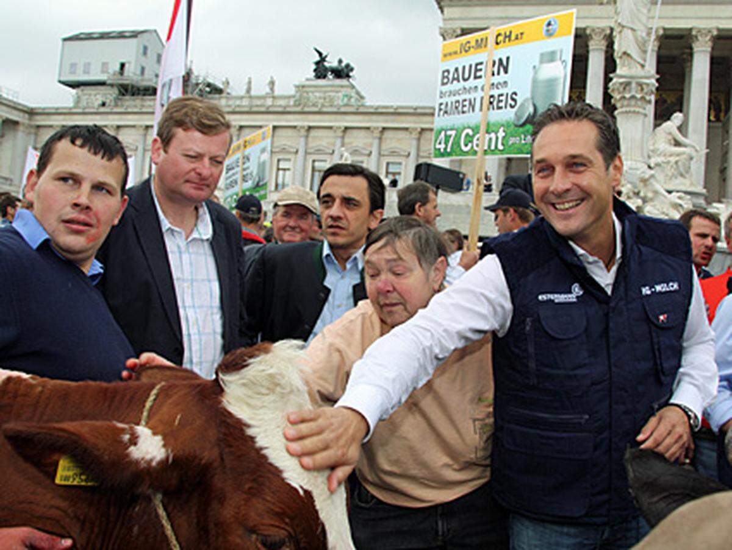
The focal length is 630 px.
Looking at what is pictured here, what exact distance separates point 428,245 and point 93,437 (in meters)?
1.76

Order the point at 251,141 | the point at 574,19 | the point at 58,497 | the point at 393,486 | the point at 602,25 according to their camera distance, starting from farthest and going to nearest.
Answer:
the point at 602,25
the point at 251,141
the point at 574,19
the point at 393,486
the point at 58,497

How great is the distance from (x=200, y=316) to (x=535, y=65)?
5.17 m

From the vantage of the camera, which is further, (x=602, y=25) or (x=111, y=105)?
(x=111, y=105)

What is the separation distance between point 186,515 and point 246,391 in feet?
0.93

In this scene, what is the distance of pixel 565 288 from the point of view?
2.29 meters

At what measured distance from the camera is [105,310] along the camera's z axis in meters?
2.03

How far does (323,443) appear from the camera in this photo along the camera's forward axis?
1453mm

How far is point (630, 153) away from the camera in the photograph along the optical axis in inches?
708

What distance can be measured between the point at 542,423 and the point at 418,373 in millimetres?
521

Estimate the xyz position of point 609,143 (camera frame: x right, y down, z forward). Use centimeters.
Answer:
(91, -49, 235)

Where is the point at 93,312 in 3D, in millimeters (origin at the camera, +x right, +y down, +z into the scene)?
(-839, 115, 1943)

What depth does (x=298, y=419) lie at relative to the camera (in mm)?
1461

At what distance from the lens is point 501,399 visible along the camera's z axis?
233 cm

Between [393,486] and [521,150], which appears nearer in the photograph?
[393,486]

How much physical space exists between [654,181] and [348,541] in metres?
19.6

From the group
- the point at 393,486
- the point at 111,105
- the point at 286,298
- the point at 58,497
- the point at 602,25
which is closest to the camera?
the point at 58,497

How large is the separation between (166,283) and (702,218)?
5029mm

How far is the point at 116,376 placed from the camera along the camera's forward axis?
1938mm

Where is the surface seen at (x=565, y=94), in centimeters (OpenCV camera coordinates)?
(215, -194, 678)

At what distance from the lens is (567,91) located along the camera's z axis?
6984 millimetres

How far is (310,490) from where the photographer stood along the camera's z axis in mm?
1376

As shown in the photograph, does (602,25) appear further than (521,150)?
Yes
